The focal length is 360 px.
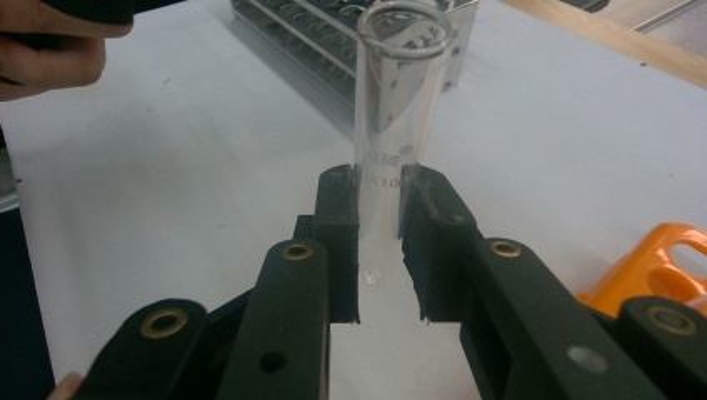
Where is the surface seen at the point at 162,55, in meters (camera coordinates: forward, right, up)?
(0.356, -0.188, 0.142)

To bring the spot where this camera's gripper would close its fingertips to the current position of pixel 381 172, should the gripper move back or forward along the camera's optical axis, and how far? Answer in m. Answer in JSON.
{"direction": "back", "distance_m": 0.033}

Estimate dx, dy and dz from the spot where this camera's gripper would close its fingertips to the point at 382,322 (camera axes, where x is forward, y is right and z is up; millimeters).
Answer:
(80, 7, -59)

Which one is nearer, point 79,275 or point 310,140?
point 79,275

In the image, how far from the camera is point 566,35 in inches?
14.54

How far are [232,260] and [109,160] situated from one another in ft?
0.45

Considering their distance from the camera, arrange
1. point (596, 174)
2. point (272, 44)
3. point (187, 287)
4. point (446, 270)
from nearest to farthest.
1. point (446, 270)
2. point (187, 287)
3. point (596, 174)
4. point (272, 44)

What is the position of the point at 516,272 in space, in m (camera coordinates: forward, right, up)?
(0.066, 0.030, -0.013)

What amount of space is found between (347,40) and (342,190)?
203 mm

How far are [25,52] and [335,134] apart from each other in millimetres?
181

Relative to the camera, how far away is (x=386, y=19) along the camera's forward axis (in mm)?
66

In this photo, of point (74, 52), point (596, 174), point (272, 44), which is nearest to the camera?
point (74, 52)

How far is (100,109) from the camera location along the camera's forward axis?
306 mm

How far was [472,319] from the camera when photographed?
7.6 centimetres

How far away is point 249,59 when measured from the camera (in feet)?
1.15

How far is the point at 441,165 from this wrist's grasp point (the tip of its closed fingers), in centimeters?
16.1

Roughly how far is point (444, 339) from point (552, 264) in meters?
0.08

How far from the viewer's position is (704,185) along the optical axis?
0.25 metres

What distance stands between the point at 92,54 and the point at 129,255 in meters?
0.12

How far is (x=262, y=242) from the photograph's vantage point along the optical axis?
0.22 m

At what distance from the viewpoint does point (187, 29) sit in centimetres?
38.8

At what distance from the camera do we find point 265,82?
1.070 ft

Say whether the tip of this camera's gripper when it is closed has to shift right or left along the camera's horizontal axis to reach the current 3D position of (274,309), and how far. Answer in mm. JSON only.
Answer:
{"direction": "left", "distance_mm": 21}

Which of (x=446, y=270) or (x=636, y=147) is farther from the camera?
(x=636, y=147)

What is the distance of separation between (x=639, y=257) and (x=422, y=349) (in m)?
0.11

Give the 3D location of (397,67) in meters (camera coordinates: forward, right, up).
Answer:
(0.063, 0.008, 0.023)

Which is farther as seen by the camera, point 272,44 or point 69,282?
point 272,44
